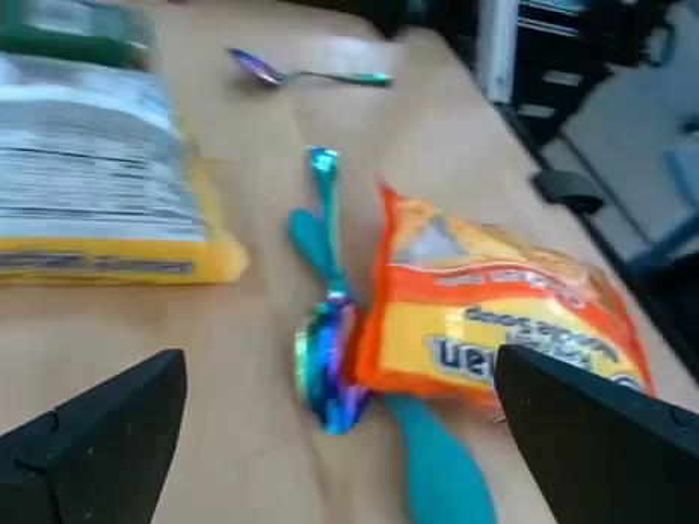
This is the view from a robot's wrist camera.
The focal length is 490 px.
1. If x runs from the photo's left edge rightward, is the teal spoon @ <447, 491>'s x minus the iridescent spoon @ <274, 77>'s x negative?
No
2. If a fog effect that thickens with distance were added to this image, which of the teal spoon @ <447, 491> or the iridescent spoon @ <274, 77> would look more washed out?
The iridescent spoon
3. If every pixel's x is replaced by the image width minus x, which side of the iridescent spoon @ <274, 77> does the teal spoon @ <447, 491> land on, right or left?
Left
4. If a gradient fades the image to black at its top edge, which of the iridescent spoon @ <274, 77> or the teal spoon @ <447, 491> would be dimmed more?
The iridescent spoon
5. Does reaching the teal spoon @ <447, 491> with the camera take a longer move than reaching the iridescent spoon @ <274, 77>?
No
